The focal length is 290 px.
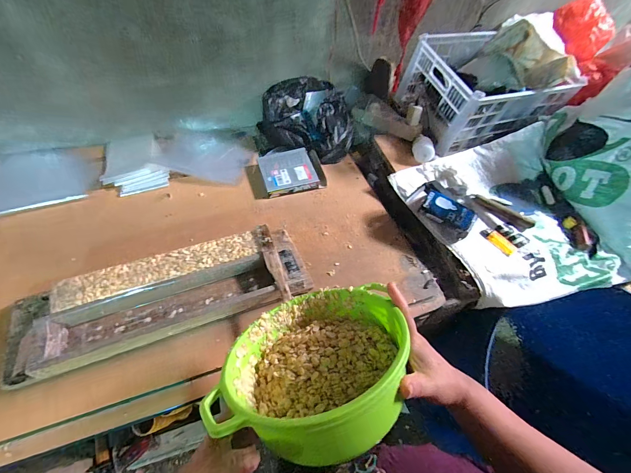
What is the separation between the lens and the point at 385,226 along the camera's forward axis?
2.349 ft

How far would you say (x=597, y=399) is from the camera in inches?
36.80

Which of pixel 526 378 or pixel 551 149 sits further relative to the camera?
pixel 526 378

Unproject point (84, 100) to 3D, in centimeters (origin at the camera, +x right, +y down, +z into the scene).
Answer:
(-58.5, -34.4, 73.4)

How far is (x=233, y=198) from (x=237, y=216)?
6.6 cm

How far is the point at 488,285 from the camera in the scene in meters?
0.62

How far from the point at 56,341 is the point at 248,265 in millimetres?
322

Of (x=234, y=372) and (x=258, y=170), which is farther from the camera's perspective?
(x=258, y=170)

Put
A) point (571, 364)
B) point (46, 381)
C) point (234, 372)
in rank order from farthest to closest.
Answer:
point (571, 364) → point (46, 381) → point (234, 372)

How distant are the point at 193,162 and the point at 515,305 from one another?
88.1cm

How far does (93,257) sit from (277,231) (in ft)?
1.27

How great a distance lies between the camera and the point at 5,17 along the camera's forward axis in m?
0.57

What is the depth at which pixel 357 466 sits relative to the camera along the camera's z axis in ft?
0.84

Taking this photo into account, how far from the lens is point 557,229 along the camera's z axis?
27.77 inches

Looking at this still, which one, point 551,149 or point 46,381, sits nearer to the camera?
point 46,381

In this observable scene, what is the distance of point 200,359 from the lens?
19.96 inches

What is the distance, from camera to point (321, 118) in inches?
33.10

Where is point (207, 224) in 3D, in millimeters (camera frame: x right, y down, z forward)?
(-253, -29, 681)

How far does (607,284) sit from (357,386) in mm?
731

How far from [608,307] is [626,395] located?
270mm

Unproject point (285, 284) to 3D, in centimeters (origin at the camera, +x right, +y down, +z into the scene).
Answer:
(-5.4, 8.7, 52.4)

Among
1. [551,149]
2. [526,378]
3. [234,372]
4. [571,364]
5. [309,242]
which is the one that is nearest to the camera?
[234,372]

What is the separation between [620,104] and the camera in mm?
655
